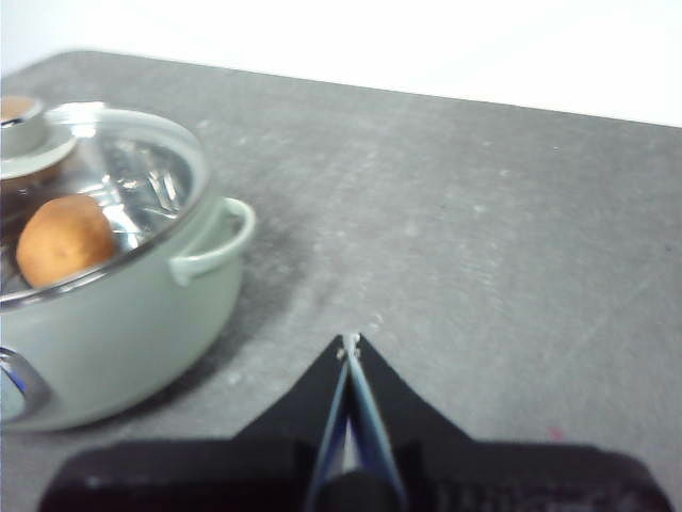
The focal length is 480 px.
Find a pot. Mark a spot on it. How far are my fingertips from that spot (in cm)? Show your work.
Where the fingertips would meet: at (349, 347), depth ≈ 13.4 cm
Pot: at (96, 340), depth ≈ 28.6 cm
Ahead = object depth - fingertip depth = 28.6 - 13.4 = 15.2 cm
Right of the fingertips ≈ -15.0 cm
Down from the fingertips ≈ 2.5 cm
Straight-line distance = sqrt(ahead^2 + right^2 + down^2) = sqrt(15.2^2 + (-15.0)^2 + 2.5^2) = 21.5 cm
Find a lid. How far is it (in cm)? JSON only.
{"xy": [135, 162], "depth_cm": 41.1}
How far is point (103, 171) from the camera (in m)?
0.411
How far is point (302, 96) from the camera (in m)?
0.759
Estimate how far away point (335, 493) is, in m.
0.092
